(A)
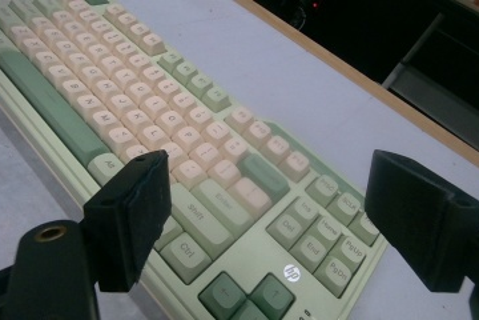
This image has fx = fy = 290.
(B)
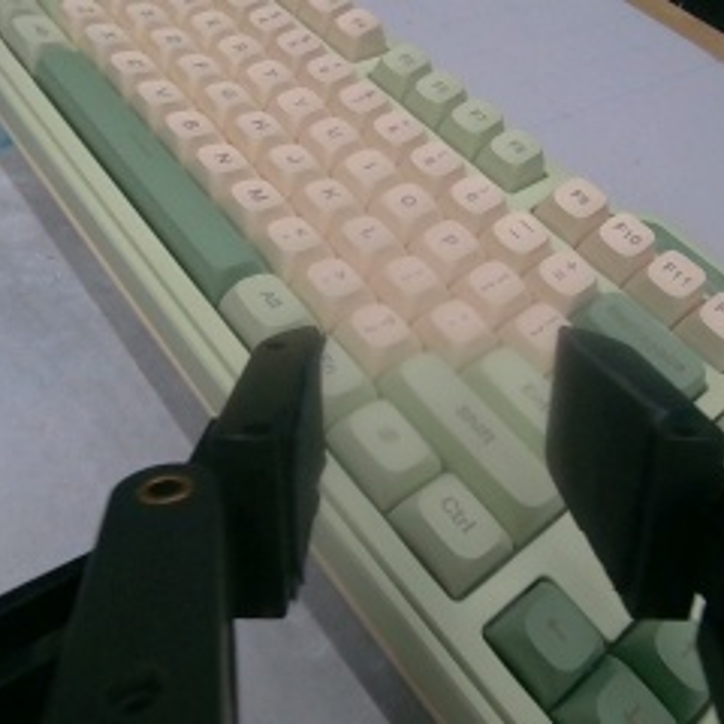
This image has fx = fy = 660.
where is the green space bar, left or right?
left

